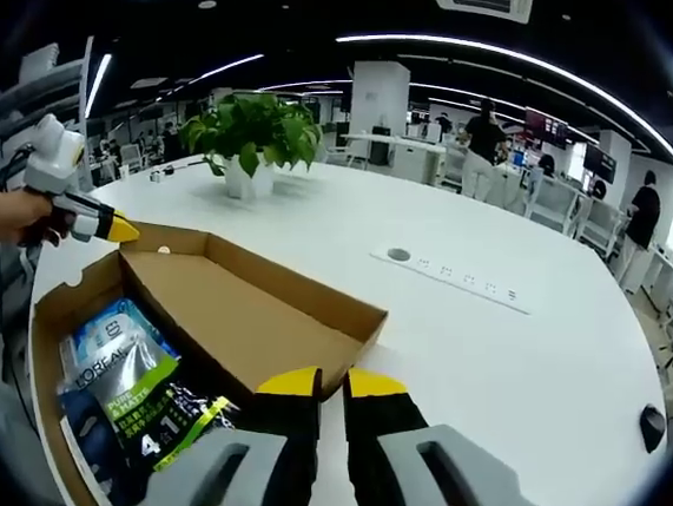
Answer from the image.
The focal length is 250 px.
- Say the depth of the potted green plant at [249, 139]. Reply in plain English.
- I'd estimate 0.510 m.
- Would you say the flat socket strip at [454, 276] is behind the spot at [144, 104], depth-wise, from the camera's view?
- No
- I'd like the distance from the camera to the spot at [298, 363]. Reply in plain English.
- The spot at [298, 363] sits about 0.168 m away.
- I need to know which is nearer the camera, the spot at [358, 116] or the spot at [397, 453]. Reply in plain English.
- The nearer one is the spot at [397, 453].
